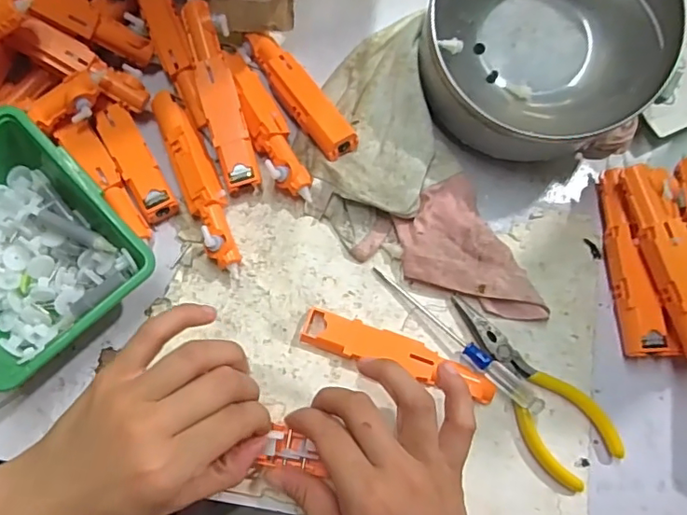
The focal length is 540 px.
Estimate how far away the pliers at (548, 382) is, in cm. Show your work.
Edges: (451, 297), (624, 456)
Real span parallel to the image plane ≈ 14.2 cm
Apparent span = √((624 - 451)² + (456 - 297)²) = 235 px
Depth = focal length × real span / apparent span = 540 × 14.2 / 235 = 32.6 cm
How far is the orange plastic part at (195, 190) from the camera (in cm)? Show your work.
Edges: (158, 92), (235, 265)
Real span parallel to the image plane ≈ 12.1 cm
Apparent span = √((235 - 158)² + (265 - 92)²) = 189 px
Depth = focal length × real span / apparent span = 540 × 12.1 / 189 = 34.6 cm
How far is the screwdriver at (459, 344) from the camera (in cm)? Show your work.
Edges: (372, 268), (541, 410)
Real span parallel to the image plane ≈ 13.4 cm
Apparent span = √((541 - 372)² + (410 - 268)²) = 221 px
Depth = focal length × real span / apparent span = 540 × 13.4 / 221 = 32.7 cm
